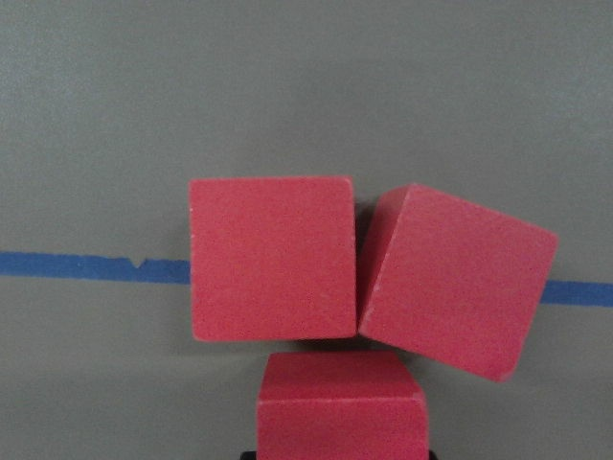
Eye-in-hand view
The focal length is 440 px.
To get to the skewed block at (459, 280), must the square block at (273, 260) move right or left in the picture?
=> Right
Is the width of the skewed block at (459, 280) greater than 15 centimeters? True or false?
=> False
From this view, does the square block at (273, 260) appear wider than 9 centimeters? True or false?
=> False
